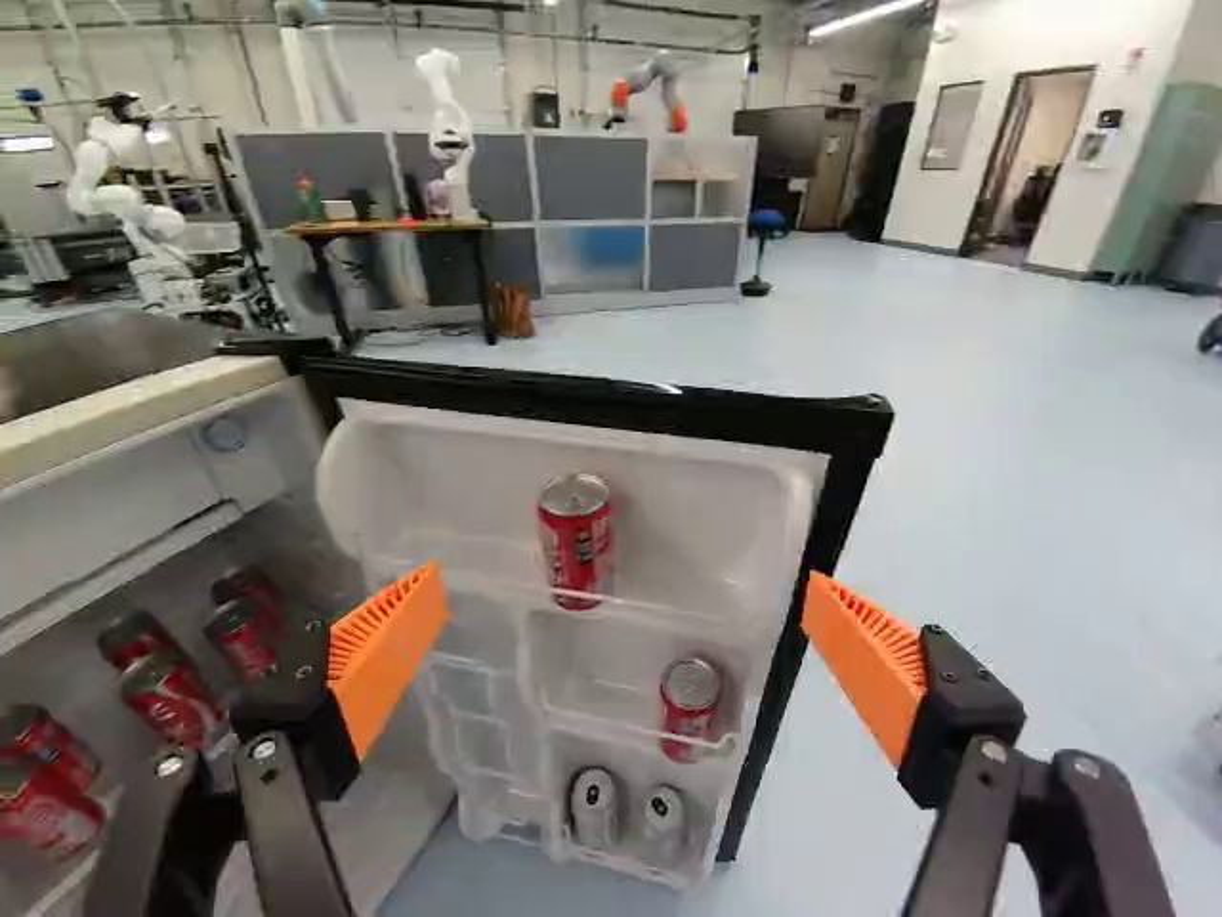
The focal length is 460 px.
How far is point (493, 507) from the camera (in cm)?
41.6
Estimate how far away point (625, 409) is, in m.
0.330
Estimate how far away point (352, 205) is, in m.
2.655
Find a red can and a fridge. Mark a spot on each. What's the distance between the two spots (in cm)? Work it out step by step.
Red can: at (575, 539), depth ≈ 33.8 cm
Fridge: at (153, 411), depth ≈ 31.7 cm
Gap across the image ≈ 31.3 cm
Depth gap = 33.8 − 31.7 = 2.1 cm
Distance = √(gap across the image² + depth gap²) = √(31.3² + 2.1²) = 31.4 cm
